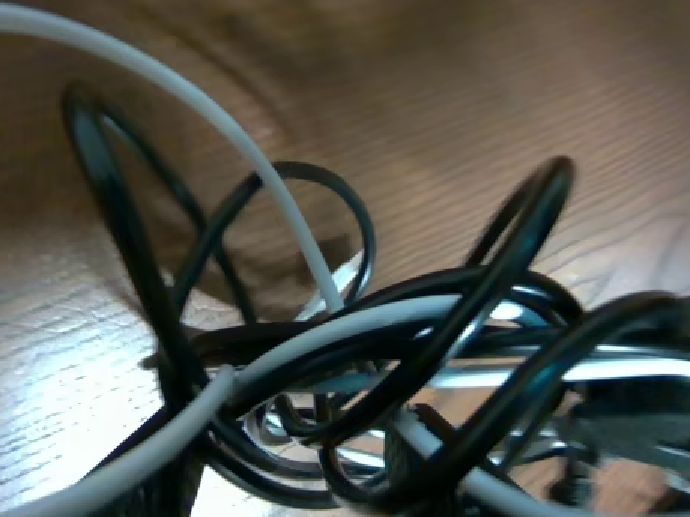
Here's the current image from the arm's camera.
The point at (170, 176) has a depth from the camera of 0.147 m.
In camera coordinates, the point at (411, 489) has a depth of 0.078 m.
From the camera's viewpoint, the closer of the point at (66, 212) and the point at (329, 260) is the point at (66, 212).
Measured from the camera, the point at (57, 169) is 0.129 m away.
